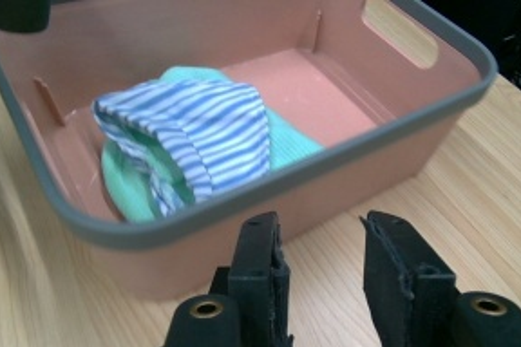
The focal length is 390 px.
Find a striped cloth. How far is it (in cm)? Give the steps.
Location: (203, 116)
Edges: (129, 157), (261, 103)
Apparent size = sqrt((261 - 129)^2 + (157 - 103)^2) = 143 px
Actual size: about 9.2 cm
Depth = focal length * actual size / apparent size = 390 * 9.2 / 143 = 25.1 cm
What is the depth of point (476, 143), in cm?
34.0
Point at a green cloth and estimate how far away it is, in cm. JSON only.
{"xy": [293, 147], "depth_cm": 26.7}
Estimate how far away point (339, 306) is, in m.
0.238
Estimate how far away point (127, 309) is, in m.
0.221
